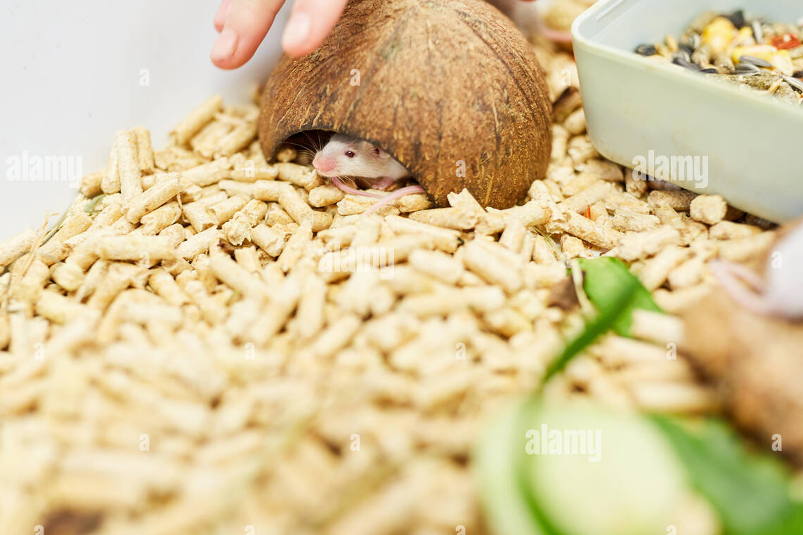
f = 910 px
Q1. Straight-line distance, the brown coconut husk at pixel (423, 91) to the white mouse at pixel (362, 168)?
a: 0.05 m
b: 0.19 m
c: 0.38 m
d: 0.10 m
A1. a: 0.05 m

